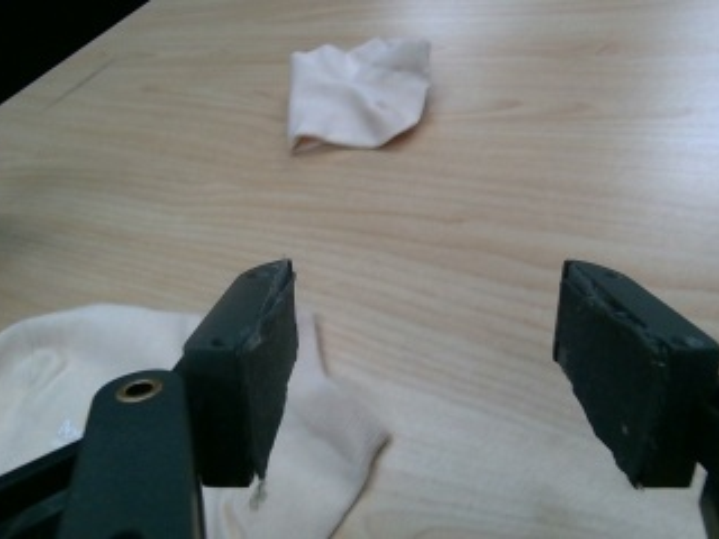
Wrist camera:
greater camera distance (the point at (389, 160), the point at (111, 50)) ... the point at (111, 50)
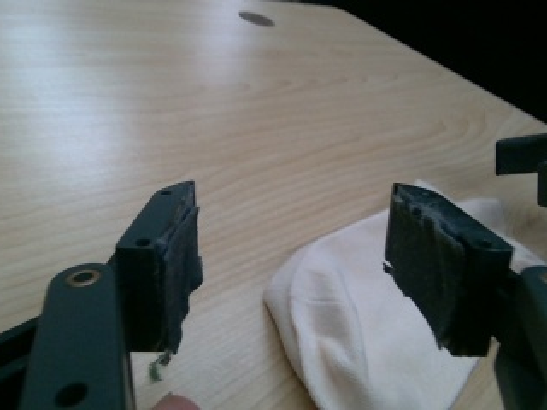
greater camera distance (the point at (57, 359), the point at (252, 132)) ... the point at (252, 132)
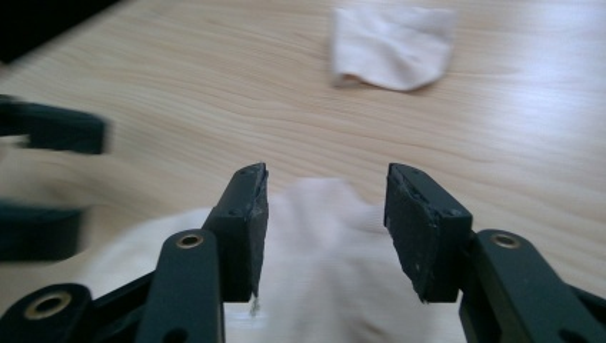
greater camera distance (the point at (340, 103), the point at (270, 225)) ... the point at (340, 103)
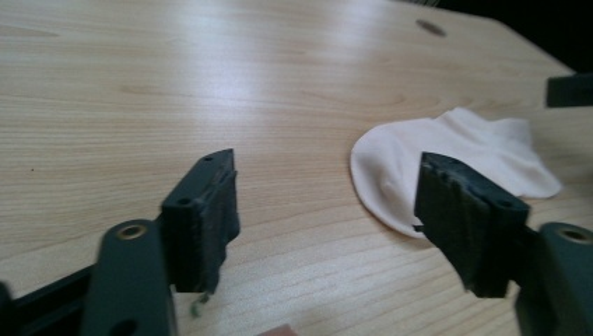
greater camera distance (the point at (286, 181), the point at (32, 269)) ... the point at (286, 181)
